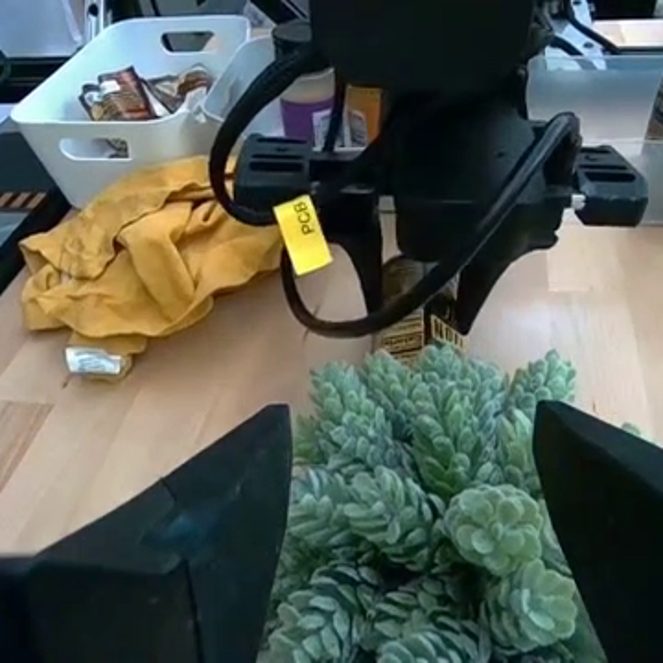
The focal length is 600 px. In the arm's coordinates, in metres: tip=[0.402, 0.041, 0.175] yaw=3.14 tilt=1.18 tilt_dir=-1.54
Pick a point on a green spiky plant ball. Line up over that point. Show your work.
Green spiky plant ball: at (424, 573)
Spot straight below the gripper: (411, 556)
Offset right in the image ≈ 0.003 m
Offset up in the image ≈ -0.001 m
Image right, in the arm's axes = (cos(yaw), sin(yaw)) = (cos(3.14), sin(3.14)) = (-1.000, 0.002)
Image up, in the arm's axes = (-sin(yaw), cos(yaw)) = (-0.002, -1.000)
Move = offset right × image right + offset up × image up = 0.003 × (-1.000, 0.002) + (-0.001) × (-0.002, -1.000) = (-0.003, 0.001) m
Target = tip + move = (0.402, 0.041) + (-0.003, 0.001) = (0.399, 0.042) m
Length of the move = √((-0.003)² + 0.001²) = 0.003 m
Lined up before moving (within 0.02 m)? 0.003 < 0.02, so yes
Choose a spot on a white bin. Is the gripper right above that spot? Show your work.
White bin: at (65, 137)
Spot straight below the gripper: (411, 556)
Offset right in the image ≈ -0.228 m
Offset up in the image ≈ 0.350 m
Image right, in the arm's axes = (cos(yaw), sin(yaw)) = (cos(3.14), sin(3.14)) = (-1.000, 0.002)
Image up, in the arm's axes = (-sin(yaw), cos(yaw)) = (-0.002, -1.000)
Move = offset right × image right + offset up × image up = -0.228 × (-1.000, 0.002) + 0.350 × (-0.002, -1.000) = (0.227, -0.350) m
Target = tip + move = (0.402, 0.041) + (0.227, -0.350) = (0.629, -0.309) m
Length of the move = √(0.227² + (-0.350)²) = 0.417 m
Lined up (within 0.02 m)? 0.417 ≥ 0.02, so no
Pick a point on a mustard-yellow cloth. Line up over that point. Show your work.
Mustard-yellow cloth: at (135, 264)
Spot straight below the gripper: (411, 556)
Offset right in the image ≈ -0.147 m
Offset up in the image ≈ 0.220 m
Image right, in the arm's axes = (cos(yaw), sin(yaw)) = (cos(3.14), sin(3.14)) = (-1.000, 0.002)
Image up, in the arm's axes = (-sin(yaw), cos(yaw)) = (-0.002, -1.000)
Move = offset right × image right + offset up × image up = -0.147 × (-1.000, 0.002) + 0.220 × (-0.002, -1.000) = (0.147, -0.220) m
Target = tip + move = (0.402, 0.041) + (0.147, -0.220) = (0.549, -0.179) m
Length of the move = √(0.147² + (-0.220)²) = 0.265 m
Lined up before moving (within 0.02 m)? 0.265 ≥ 0.02, so no
